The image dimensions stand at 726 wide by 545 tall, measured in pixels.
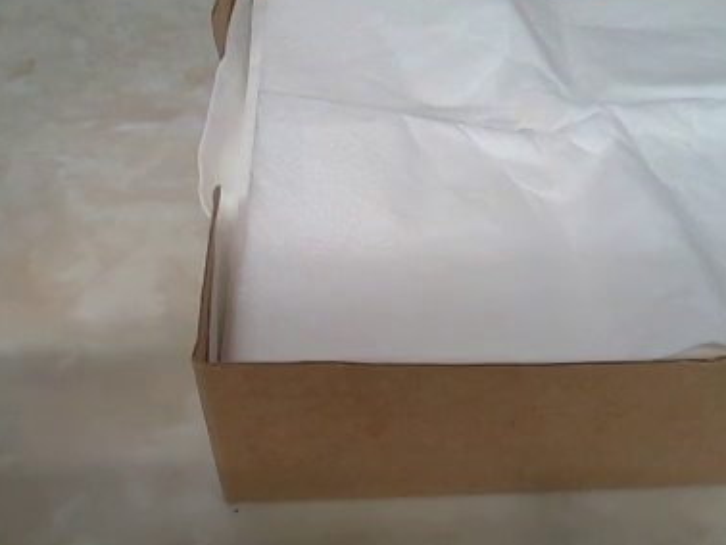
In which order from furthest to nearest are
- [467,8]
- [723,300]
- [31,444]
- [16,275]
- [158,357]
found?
[467,8] > [16,275] > [158,357] > [31,444] > [723,300]

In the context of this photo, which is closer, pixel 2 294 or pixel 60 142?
pixel 2 294

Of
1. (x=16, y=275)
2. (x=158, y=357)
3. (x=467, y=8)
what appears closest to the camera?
(x=158, y=357)

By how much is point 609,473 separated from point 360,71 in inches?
5.95

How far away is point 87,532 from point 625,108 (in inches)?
7.72

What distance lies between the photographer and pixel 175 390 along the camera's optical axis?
8.24 inches

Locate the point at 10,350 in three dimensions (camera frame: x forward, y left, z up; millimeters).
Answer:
(218, 104, -23)

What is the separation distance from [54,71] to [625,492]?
0.927 ft

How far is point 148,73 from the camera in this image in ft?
1.073

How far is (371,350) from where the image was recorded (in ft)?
0.523

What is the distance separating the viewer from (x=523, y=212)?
20.4cm

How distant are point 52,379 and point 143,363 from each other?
26 mm

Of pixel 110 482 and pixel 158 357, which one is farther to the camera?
pixel 158 357

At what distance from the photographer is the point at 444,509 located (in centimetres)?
18.5

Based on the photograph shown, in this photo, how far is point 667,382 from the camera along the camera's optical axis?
158 millimetres

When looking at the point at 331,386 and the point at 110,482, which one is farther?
the point at 110,482

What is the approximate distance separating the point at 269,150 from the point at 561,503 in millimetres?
120

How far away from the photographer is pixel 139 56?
0.337 m

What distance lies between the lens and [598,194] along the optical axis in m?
0.210

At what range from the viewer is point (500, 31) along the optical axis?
0.270 metres

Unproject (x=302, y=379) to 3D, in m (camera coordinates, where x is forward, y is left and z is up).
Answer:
(0.149, 0.012, -0.021)

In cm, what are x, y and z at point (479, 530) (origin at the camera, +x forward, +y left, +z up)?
(18.2, -2.8, -6.3)

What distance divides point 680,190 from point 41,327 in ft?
0.621
